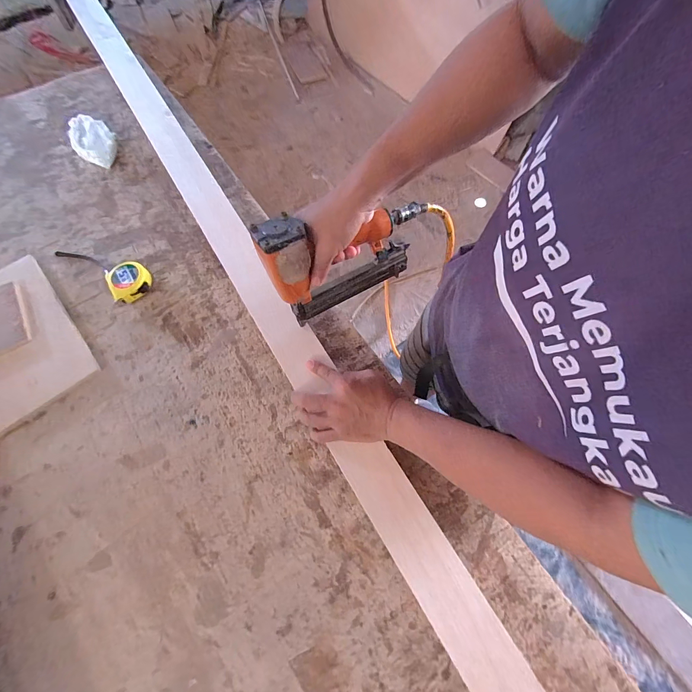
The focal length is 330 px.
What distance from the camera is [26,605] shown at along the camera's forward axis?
0.430 meters

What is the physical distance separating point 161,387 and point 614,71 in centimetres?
61.6

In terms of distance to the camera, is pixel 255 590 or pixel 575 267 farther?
pixel 255 590

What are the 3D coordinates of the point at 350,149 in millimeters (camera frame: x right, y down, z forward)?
(27, -1204, 2038)

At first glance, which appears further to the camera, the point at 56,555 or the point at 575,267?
the point at 56,555

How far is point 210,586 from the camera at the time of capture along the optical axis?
17.55 inches

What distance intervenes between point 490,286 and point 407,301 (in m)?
1.265

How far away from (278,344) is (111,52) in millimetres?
870

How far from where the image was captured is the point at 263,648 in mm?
425

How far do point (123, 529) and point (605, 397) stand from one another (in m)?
0.587

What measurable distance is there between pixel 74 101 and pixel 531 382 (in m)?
1.158

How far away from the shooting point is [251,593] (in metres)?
0.445

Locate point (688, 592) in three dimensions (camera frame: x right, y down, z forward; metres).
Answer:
(0.211, 0.152, 0.205)

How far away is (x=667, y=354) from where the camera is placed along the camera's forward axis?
17.5 cm

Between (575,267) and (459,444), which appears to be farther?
(459,444)

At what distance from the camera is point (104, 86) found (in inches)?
32.59

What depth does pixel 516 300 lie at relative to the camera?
0.266 m

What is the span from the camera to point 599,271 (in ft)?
0.661

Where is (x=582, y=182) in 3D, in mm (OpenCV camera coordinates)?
(138, -95, 193)

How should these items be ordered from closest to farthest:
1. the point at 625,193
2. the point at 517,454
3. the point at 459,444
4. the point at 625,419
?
the point at 625,193, the point at 625,419, the point at 517,454, the point at 459,444

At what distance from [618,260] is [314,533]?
1.551 ft

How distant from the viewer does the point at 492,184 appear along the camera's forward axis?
1790 mm

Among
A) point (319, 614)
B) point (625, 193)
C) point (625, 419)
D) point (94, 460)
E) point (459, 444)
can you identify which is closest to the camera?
point (625, 193)
